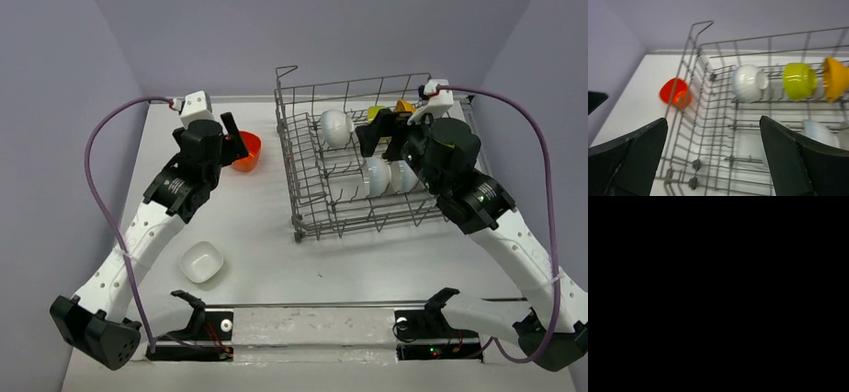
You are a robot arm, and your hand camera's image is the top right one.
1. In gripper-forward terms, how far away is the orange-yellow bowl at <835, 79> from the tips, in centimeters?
19.8
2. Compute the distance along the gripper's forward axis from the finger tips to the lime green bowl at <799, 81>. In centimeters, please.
21.9
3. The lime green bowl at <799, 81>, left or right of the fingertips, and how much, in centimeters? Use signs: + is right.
21.4
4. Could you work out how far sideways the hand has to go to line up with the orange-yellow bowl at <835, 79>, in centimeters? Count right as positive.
28.4
